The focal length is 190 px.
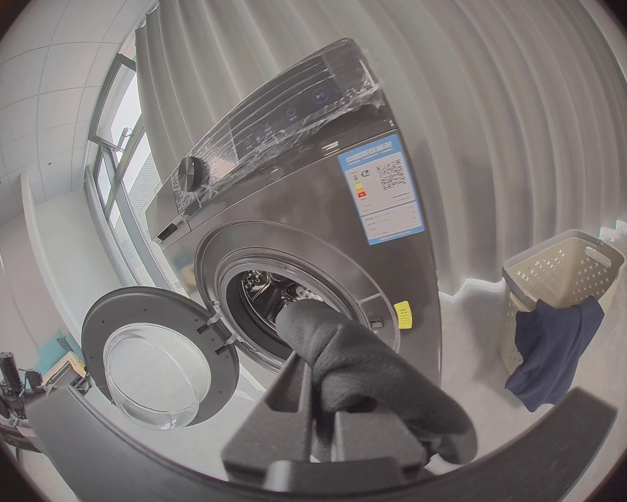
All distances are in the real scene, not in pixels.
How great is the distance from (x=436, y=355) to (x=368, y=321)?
0.143 m

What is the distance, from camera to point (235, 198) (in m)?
0.252

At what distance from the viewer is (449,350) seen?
21.48 inches

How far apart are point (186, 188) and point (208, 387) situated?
515 mm

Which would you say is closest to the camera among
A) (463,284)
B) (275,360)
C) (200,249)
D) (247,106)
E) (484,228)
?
(247,106)

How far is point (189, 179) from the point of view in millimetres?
250

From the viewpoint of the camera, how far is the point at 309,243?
0.252m

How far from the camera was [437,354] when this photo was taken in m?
0.255

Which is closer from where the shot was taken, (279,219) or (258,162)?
(258,162)

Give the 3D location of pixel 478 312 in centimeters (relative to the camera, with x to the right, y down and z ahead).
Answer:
(70.5, 27.3, 60.1)

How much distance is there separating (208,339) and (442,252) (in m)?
0.905

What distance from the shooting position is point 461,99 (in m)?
0.422

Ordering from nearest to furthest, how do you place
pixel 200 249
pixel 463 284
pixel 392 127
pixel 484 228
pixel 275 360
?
pixel 392 127
pixel 200 249
pixel 275 360
pixel 484 228
pixel 463 284

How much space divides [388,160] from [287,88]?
0.141 meters

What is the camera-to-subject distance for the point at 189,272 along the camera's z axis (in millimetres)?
405

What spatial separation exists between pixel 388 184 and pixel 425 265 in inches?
4.22

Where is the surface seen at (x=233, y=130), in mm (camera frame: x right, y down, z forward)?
(-108, -160, 207)

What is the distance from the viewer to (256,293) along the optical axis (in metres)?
0.668

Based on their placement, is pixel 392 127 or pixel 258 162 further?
pixel 258 162

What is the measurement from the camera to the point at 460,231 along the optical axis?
0.672 m

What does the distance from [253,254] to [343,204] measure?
0.182m

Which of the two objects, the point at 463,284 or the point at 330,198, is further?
the point at 463,284

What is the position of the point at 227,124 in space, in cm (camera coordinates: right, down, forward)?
(-12.1, -17.4, 20.9)
